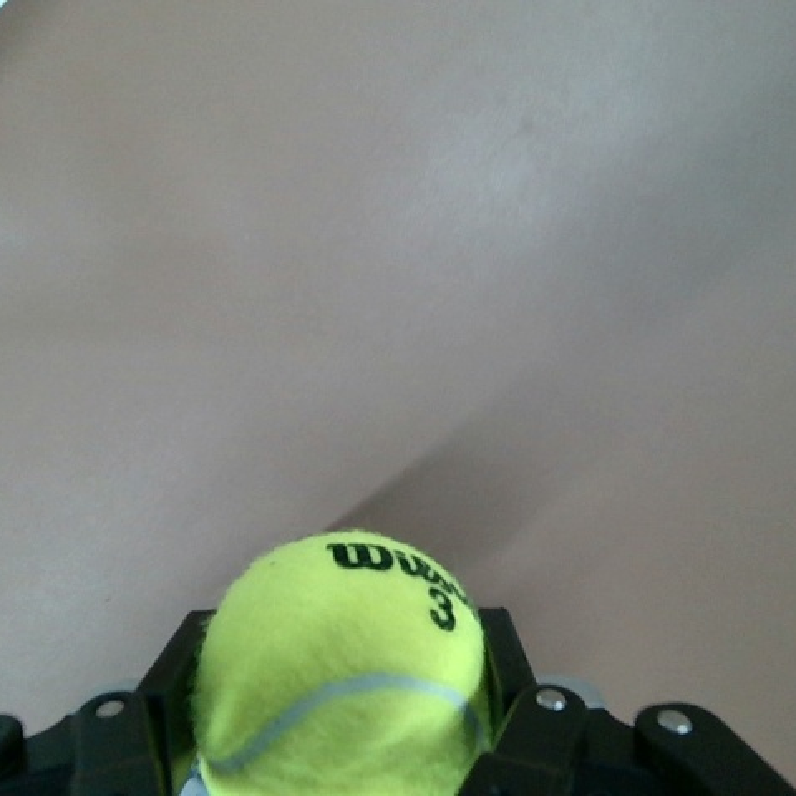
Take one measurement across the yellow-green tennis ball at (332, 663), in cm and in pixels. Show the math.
Physical size ≈ 5.6 cm
Edges: (199, 663), (483, 663)
Apparent size = 483 - 199 = 284 px
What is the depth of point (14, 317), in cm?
41.9
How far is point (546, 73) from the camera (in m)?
0.405
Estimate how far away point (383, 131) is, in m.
0.409
